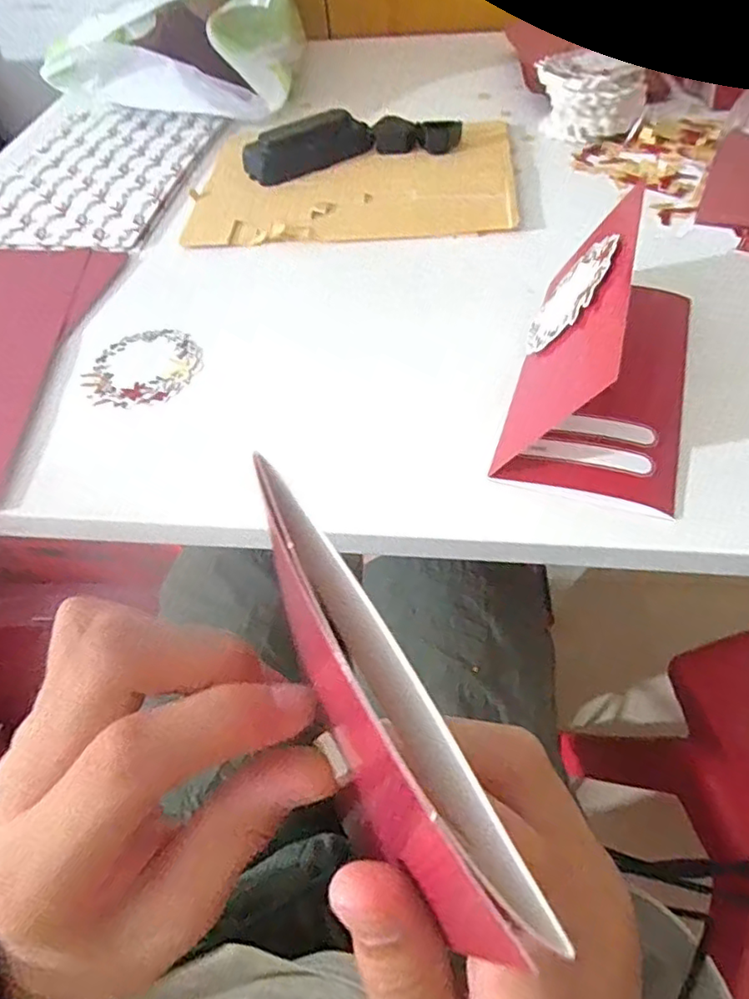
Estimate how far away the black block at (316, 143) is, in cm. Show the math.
Edge pixels: (243, 169), (369, 126)
Actual span: about 11.3 cm
Apparent span = sqrt((369 - 243)^2 + (169 - 126)^2) = 133 px
Focal length: about 580 px
Distance = focal length * actual span / apparent span = 580 * 11.3 / 133 = 49.3 cm
